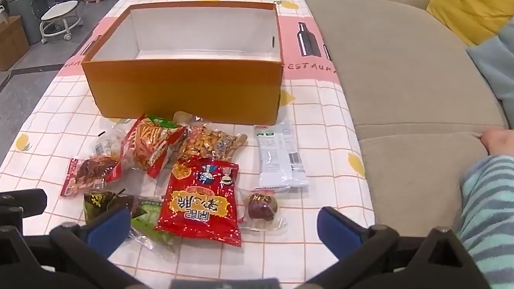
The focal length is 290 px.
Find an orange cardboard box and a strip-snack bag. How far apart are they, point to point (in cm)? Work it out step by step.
Orange cardboard box: pixel (236, 36), depth ≈ 55.3 cm
Strip-snack bag: pixel (197, 208), depth ≈ 30.2 cm
Difference across the image ≈ 28.2 cm
Depth difference = 55.3 − 30.2 = 25.1 cm
Straight-line distance = √(difference across the image² + depth difference²) = √(28.2² + 25.1²) = 37.8 cm
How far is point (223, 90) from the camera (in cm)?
39.8
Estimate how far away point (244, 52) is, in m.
0.574
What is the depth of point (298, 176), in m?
0.358
